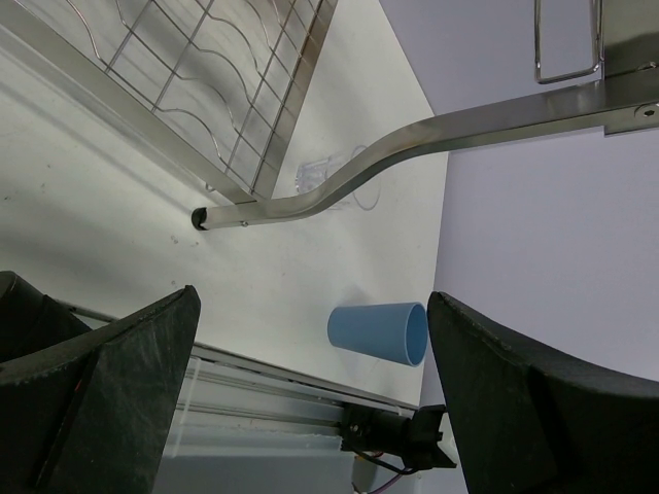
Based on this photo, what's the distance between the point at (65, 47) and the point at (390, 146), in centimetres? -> approximately 20.0 centimetres
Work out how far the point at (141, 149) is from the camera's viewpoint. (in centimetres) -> approximately 35.6 centimetres
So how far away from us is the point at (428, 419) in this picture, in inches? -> approximately 24.4 inches
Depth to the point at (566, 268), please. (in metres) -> approximately 0.897 metres
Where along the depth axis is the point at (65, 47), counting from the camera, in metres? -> approximately 0.235 metres
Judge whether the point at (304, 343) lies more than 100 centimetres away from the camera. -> nope
